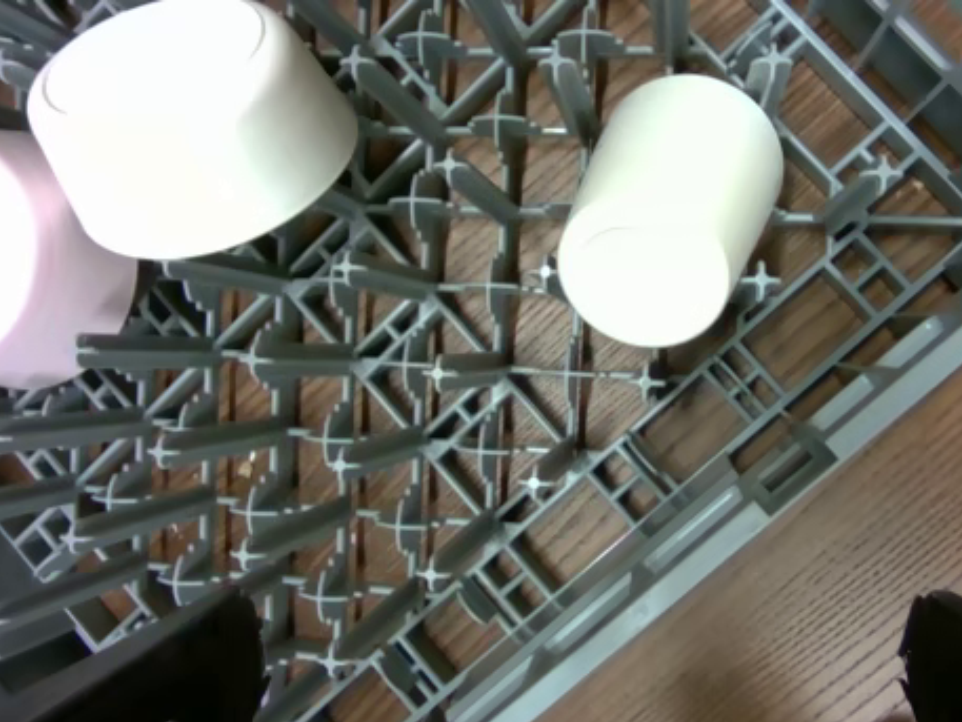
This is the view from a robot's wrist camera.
**Does the grey rack located at 363,335 lie closer than 400 mm to the tips of the claw? Answer yes or no.**
Yes.

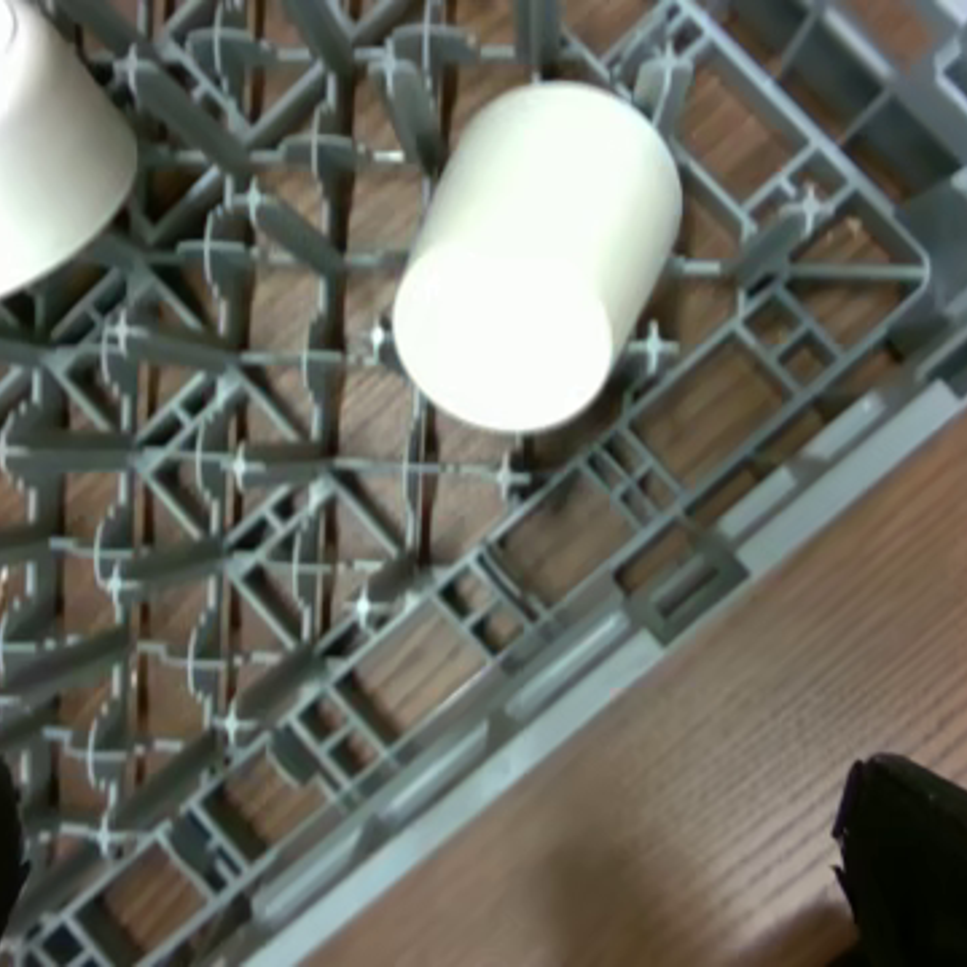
**Does the grey rack located at 936,232 lie closer than 200 mm to the tips of the claw? Answer yes or no.**
No.

